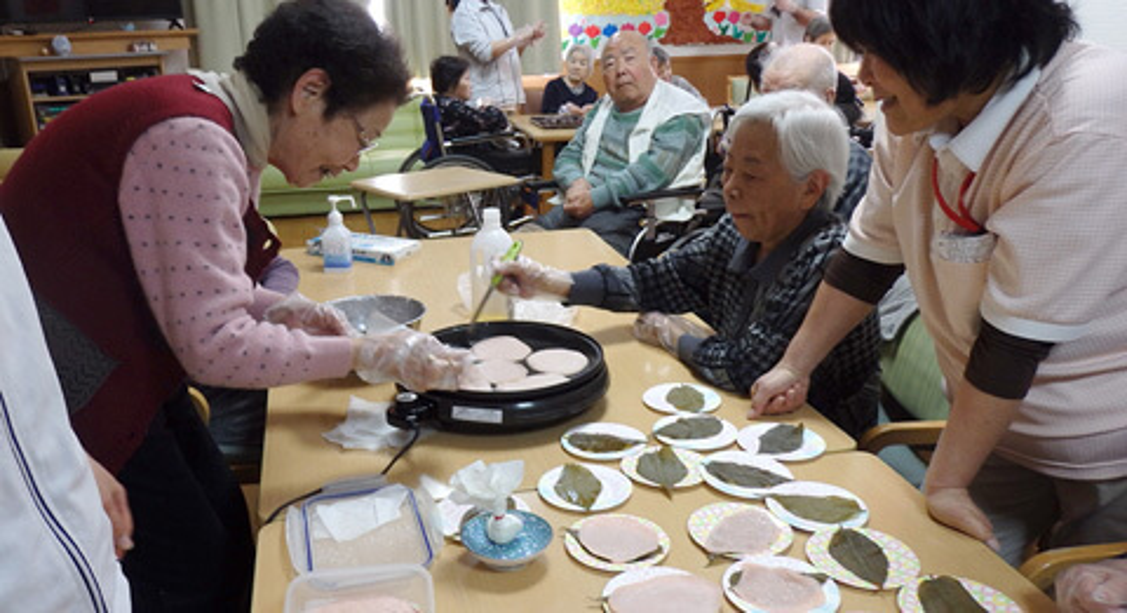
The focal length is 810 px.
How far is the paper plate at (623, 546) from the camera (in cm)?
105.3
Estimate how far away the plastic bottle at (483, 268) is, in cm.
192.7
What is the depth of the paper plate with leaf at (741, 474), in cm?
123.9
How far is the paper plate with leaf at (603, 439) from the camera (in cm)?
133.6
